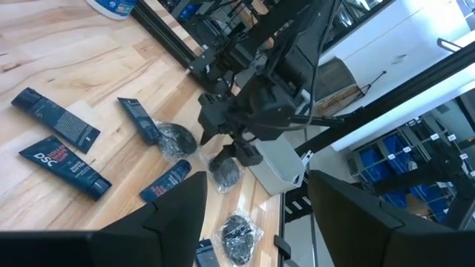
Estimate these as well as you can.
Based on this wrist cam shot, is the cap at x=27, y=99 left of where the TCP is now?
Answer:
Yep.
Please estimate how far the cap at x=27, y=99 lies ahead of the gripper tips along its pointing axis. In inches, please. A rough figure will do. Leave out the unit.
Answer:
8
